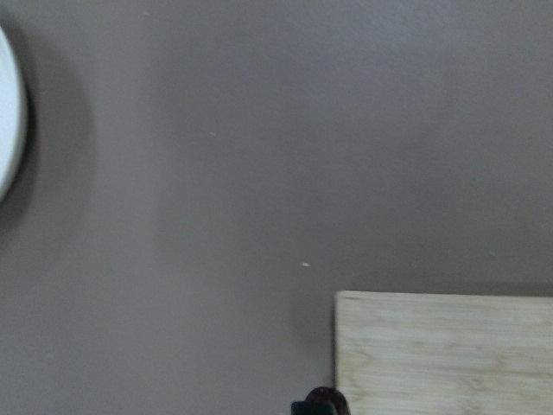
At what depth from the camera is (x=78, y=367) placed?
27.2 centimetres

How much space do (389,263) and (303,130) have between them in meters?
0.098

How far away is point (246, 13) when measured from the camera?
26.0cm

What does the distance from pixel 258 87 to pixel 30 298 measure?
0.214 metres

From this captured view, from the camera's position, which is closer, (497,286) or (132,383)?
(497,286)

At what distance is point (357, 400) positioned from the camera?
0.734 feet

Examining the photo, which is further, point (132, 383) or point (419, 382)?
point (132, 383)

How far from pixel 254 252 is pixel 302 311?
0.158 feet

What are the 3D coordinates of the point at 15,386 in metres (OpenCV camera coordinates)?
(-0.183, 0.126, 0.278)

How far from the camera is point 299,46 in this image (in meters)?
0.255

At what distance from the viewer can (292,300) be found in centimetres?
25.2

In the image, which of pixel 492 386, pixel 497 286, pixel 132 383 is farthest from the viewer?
pixel 132 383

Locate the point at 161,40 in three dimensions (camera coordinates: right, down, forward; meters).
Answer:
(-0.078, -0.111, 0.268)

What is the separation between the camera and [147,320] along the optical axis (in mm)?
266

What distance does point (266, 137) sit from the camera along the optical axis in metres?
0.257

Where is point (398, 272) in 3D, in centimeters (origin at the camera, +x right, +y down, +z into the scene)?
(7.4, 4.1, 24.4)

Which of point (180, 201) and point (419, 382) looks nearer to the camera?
point (419, 382)

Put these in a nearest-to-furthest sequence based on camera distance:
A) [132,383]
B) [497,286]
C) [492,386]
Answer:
[492,386] → [497,286] → [132,383]

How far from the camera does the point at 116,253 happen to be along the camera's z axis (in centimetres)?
26.9

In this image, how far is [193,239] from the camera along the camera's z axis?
262 millimetres

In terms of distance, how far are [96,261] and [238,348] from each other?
0.113 m

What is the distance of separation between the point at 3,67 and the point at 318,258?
253 mm

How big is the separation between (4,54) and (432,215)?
11.89 inches
